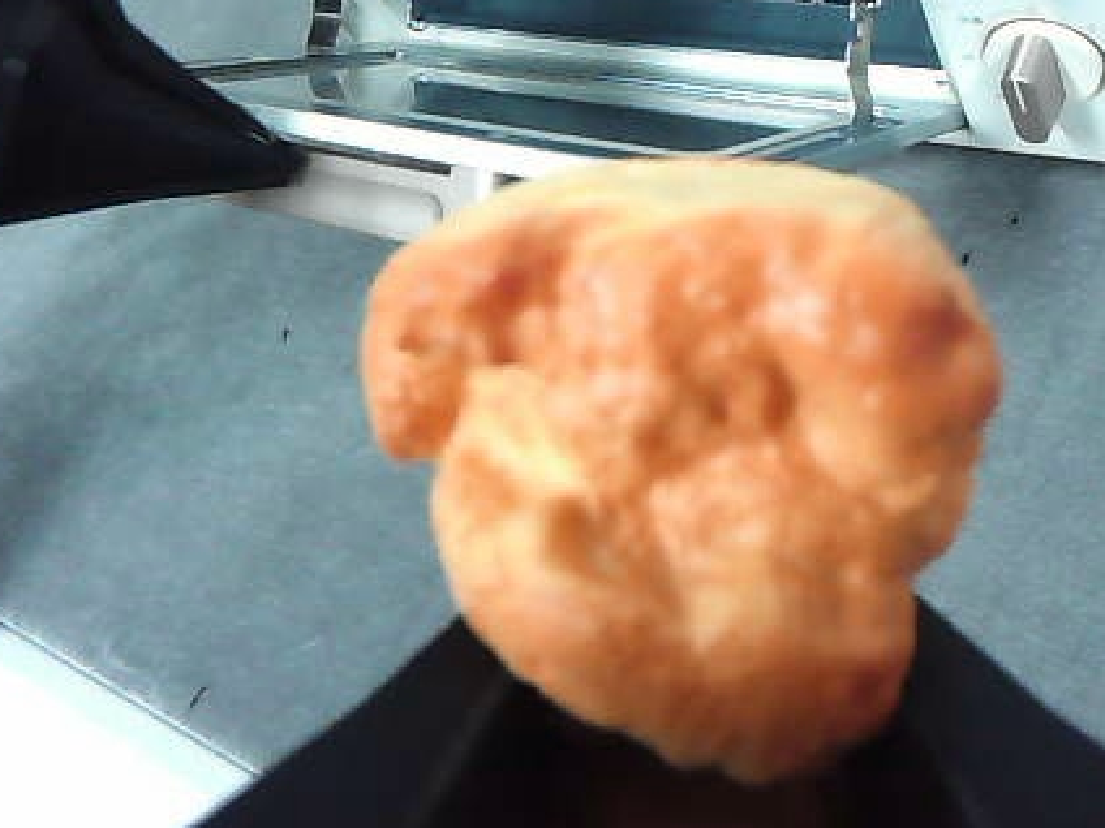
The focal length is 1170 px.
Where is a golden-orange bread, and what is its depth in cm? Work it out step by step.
Pixel: (697, 384)
Edge pixels: (364, 356), (957, 525)
Apparent size = sqrt((957 - 364)^2 + (525 - 356)^2) = 617 px
True size: about 4.7 cm
Distance = focal length * true size / apparent size = 1170 * 4.7 / 617 = 8.9 cm
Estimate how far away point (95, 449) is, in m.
0.54
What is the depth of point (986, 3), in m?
0.34
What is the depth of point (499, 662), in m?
0.09
